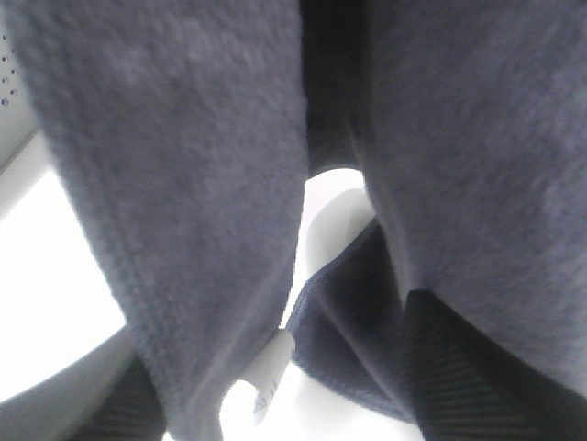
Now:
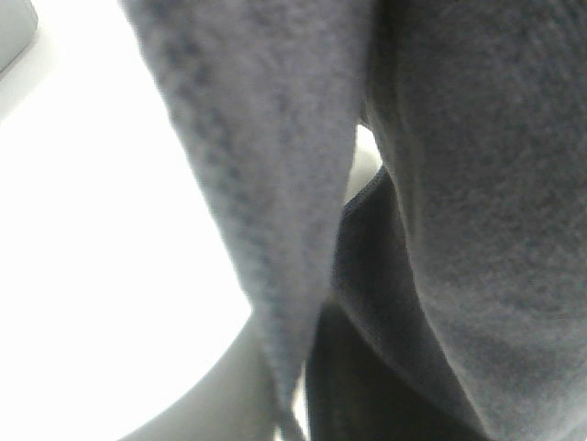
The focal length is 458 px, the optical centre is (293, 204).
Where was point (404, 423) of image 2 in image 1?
on the gripper
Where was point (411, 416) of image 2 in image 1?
on the gripper
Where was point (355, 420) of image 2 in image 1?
on the gripper
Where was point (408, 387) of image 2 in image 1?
on the gripper
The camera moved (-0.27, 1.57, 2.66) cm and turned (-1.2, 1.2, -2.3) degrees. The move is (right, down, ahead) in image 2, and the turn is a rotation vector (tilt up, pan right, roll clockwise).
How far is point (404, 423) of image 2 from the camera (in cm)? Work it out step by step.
In image 1: it moves with the camera, so can't triangulate
Depth by eye ~ 6.4 cm
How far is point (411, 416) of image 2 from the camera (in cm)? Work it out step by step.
In image 1: it moves with the camera, so can't triangulate
Depth by eye ~ 6.6 cm
